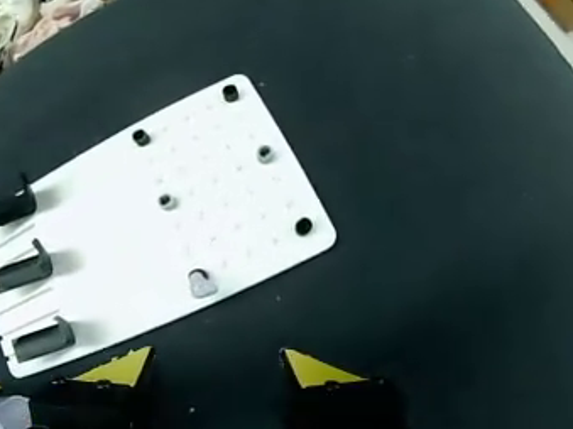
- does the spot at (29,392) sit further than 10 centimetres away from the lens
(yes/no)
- yes
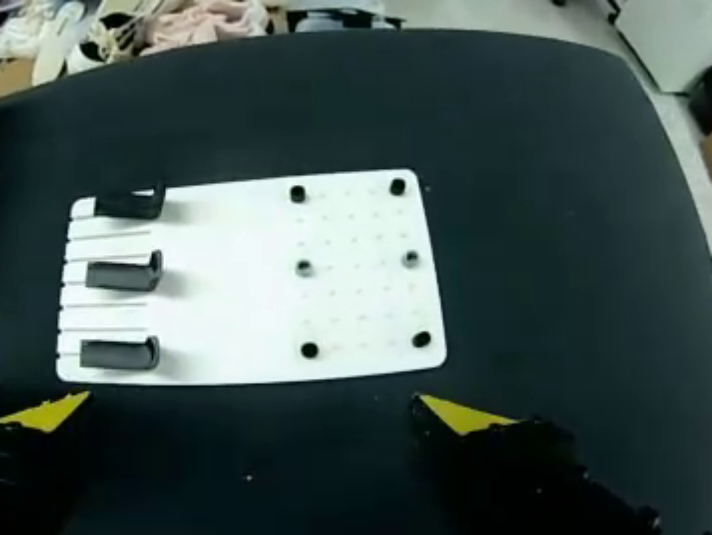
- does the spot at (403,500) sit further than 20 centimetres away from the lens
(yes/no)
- yes
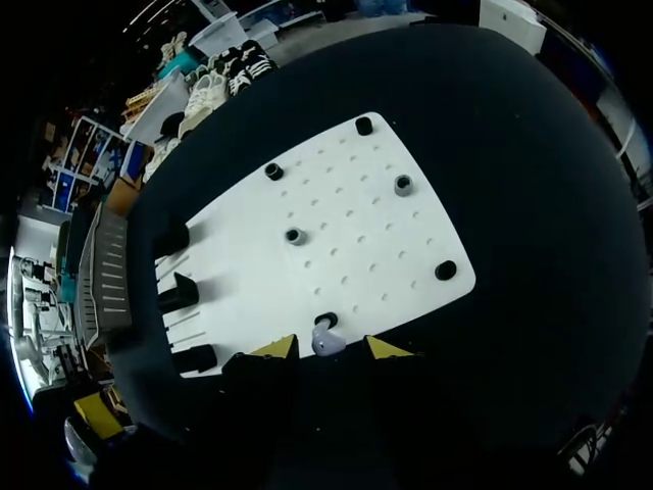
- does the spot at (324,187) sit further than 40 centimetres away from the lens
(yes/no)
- no
